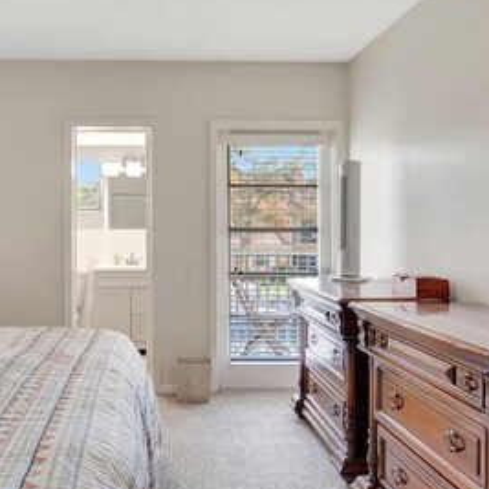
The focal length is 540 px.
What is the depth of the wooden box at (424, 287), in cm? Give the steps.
Endpoints: (392, 285), (449, 289)
Physical size ≈ 28.3 cm
Size in the image = sqrt((449 - 392)^2 + (289 - 285)^2) = 57 px
Depth = focal length * physical size / size in the image = 540 * 28.3 / 57 = 268.1 cm
